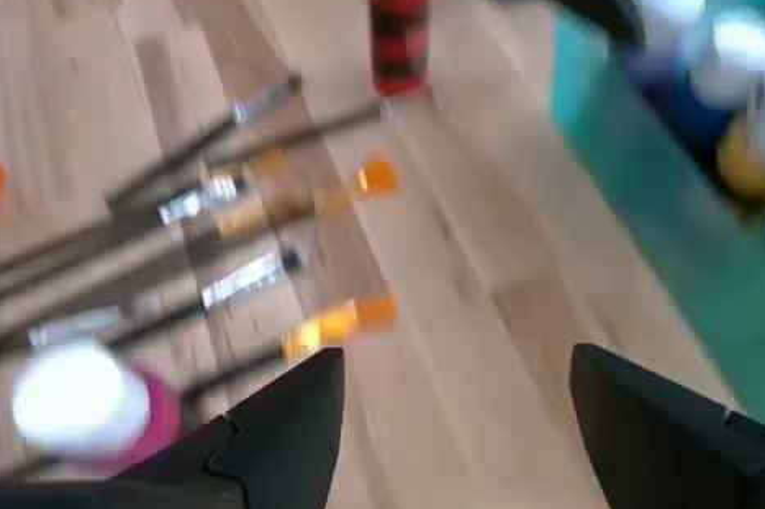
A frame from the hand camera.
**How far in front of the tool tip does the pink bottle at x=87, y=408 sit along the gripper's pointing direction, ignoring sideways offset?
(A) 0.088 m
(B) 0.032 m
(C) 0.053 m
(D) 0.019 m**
(D)

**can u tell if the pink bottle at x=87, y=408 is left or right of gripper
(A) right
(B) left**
(B)

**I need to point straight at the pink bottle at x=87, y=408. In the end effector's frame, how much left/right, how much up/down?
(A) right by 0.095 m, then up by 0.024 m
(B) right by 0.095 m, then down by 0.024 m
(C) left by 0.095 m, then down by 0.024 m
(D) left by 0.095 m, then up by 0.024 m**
(C)

